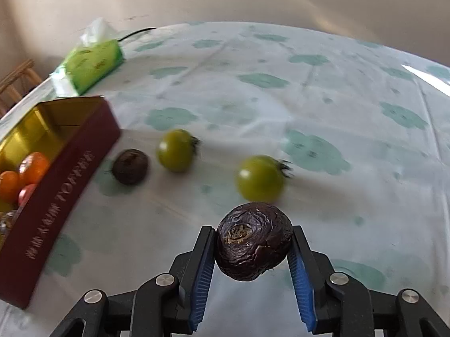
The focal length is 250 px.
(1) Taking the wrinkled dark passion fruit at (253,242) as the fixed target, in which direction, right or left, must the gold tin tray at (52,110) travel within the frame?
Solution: Right.
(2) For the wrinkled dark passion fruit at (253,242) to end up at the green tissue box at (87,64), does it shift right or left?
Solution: Left.
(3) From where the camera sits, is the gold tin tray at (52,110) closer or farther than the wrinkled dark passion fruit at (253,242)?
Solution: Farther.
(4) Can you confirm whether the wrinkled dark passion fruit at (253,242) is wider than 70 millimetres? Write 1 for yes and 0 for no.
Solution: 0
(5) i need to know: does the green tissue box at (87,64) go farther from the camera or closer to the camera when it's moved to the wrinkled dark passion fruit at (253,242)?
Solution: Closer.
